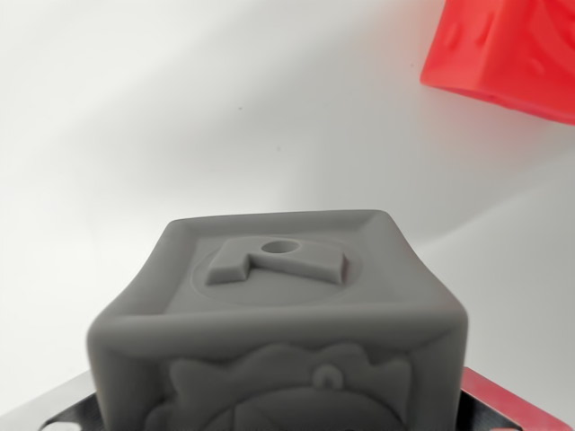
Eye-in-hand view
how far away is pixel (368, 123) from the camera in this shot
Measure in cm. ~17.2 centimetres
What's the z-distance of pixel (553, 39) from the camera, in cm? ~11.4 centimetres
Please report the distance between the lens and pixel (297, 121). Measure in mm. ~172 millimetres
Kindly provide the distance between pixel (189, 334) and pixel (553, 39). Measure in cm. ~11.1 centimetres
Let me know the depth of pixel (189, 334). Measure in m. ~0.070 metres
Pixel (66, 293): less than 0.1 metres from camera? no
